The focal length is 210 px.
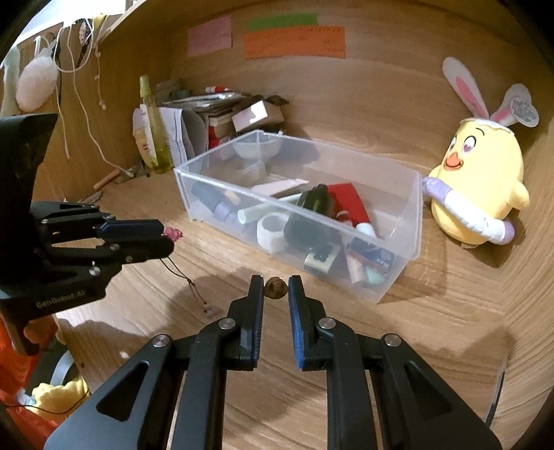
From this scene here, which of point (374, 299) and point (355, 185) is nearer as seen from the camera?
point (374, 299)

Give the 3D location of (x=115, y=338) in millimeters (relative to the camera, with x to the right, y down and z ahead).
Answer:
(-154, 105, 147)

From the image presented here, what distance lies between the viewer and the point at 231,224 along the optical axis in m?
0.23

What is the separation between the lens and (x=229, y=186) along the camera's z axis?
191 mm

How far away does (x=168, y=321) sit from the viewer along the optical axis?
0.17 metres

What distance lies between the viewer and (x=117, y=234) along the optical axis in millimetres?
134

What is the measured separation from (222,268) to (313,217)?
0.373 ft

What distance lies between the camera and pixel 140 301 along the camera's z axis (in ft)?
0.60

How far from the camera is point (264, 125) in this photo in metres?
0.37

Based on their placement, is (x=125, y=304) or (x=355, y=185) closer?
(x=125, y=304)

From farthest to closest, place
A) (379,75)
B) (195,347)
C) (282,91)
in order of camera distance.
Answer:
(282,91), (379,75), (195,347)

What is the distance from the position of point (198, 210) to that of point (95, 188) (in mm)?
365

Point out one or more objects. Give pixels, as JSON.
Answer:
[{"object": "bin", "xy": [412, 222]}, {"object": "charm", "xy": [173, 234]}, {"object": "thin cord", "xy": [180, 273]}]

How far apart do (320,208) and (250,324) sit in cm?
16.4

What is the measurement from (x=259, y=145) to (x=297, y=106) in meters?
0.12

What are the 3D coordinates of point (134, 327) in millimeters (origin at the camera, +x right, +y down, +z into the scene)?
(-133, 94, 159)

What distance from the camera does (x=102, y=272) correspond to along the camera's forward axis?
3.57 inches

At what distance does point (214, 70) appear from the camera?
1.255ft
